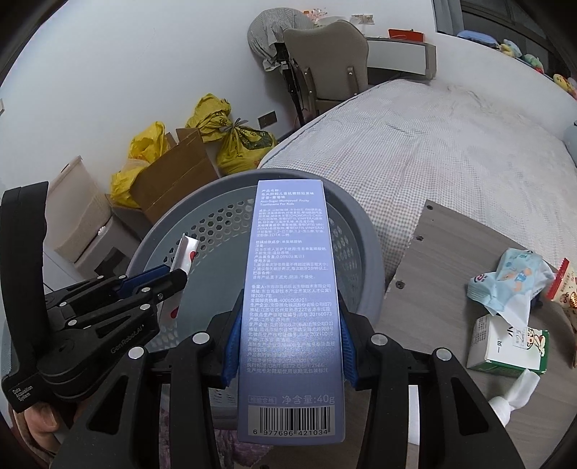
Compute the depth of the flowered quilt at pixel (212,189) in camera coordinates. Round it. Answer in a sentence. I can't answer that: there isn't a flowered quilt in the photo.
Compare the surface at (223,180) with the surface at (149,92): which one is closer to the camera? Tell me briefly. Pretty sure it's the surface at (223,180).
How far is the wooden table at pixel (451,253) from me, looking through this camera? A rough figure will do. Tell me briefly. The depth is 170 mm.
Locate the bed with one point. (432,144)
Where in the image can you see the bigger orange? I can't see the bigger orange here.
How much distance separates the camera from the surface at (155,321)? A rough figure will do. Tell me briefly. 110 mm, roughly.
